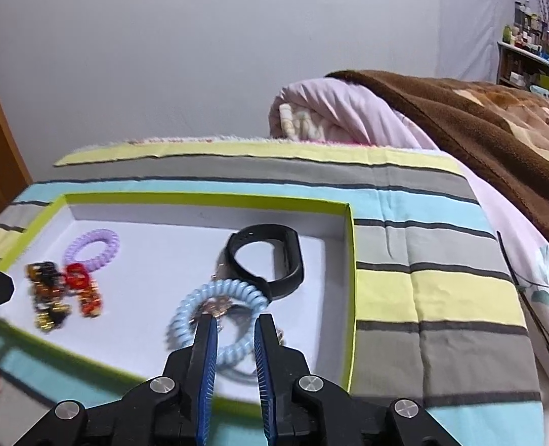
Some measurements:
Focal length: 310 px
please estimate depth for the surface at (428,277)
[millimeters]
It's 205 mm away.
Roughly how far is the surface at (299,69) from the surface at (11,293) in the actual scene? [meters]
Around 1.35 m, point to point.
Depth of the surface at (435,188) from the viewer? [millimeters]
The depth is 294 mm.
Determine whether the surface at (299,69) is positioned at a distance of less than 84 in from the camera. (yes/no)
yes
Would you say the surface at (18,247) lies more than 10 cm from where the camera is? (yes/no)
yes
